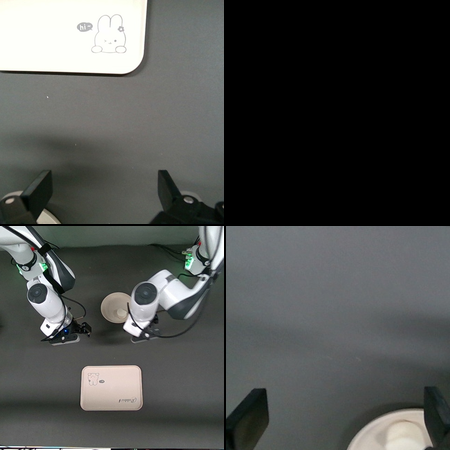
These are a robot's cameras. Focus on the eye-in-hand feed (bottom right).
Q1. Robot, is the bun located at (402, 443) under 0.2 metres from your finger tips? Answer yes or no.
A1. no

